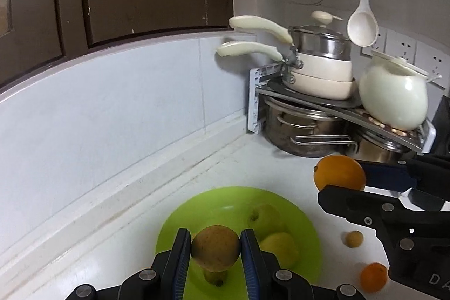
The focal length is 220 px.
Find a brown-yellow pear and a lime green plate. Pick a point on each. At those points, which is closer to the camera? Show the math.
Brown-yellow pear: at (215, 247), depth: about 11.2 cm
Lime green plate: at (305, 243), depth: about 27.0 cm
Depths: 11.2 < 27.0
Closer to the camera: brown-yellow pear
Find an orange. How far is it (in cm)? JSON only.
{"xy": [339, 173], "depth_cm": 11.8}
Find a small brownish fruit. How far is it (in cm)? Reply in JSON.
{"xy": [353, 239], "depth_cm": 26.1}
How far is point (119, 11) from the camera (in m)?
0.249
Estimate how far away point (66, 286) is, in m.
0.233
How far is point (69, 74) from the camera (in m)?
0.204
